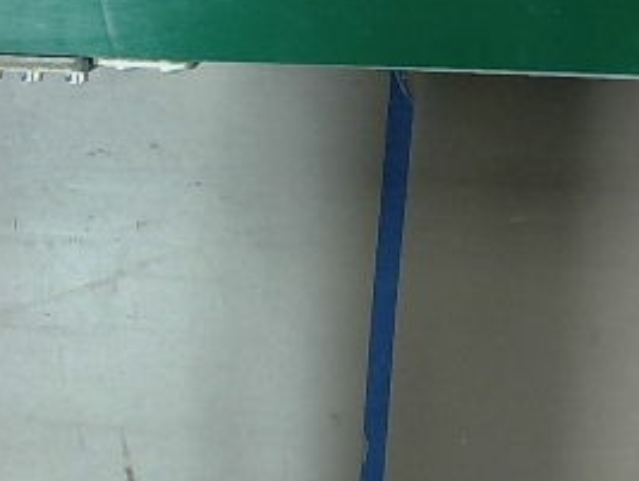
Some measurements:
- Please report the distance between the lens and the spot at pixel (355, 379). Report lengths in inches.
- It's 18.4 in away.
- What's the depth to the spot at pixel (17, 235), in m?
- Depth: 0.448 m.
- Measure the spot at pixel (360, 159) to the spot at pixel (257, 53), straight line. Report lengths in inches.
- About 3.8 in, straight-line.
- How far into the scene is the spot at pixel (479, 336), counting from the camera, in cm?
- Approximately 46.1 cm.
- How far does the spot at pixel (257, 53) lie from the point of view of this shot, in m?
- Its depth is about 0.354 m.
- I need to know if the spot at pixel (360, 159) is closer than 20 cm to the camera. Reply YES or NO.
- NO
